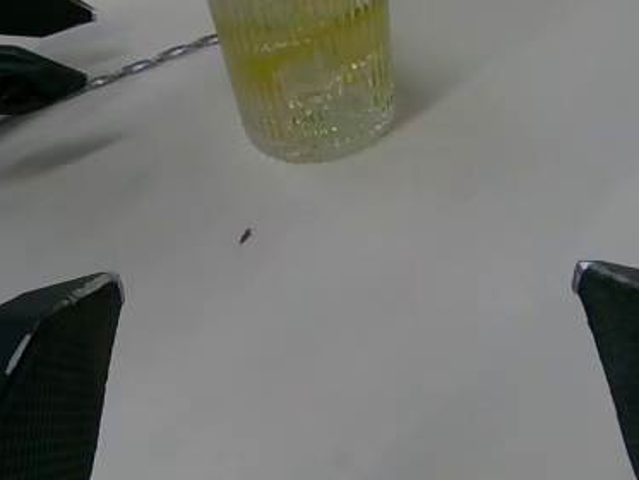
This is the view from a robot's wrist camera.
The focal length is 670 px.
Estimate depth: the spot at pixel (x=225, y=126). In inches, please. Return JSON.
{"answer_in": 11.8}
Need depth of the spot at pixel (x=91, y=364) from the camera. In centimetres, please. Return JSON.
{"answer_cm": 8.7}
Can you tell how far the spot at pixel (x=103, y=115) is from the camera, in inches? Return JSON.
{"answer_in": 12.5}
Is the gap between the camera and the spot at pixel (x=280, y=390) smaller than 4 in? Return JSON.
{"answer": false}
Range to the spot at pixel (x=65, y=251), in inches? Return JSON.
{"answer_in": 10.1}
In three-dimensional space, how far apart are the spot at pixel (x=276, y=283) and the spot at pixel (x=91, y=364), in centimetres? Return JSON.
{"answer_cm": 14.5}
